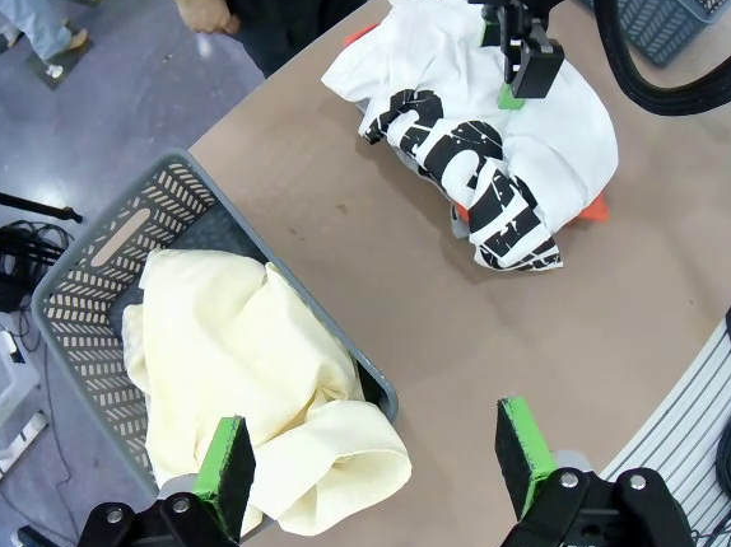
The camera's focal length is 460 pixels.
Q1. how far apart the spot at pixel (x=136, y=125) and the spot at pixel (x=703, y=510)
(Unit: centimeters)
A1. About 194.0 cm.

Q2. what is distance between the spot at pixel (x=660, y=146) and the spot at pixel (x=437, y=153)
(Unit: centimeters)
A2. About 31.2 cm.

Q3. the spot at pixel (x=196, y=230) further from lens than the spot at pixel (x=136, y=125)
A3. No.

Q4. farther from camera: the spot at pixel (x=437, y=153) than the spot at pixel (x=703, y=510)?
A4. No.

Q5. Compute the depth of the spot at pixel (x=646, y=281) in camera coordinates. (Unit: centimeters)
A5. About 45.3 cm.

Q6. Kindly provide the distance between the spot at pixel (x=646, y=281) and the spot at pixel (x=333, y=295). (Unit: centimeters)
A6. About 35.1 cm.

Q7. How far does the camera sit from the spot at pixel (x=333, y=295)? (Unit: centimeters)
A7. About 47.7 cm.

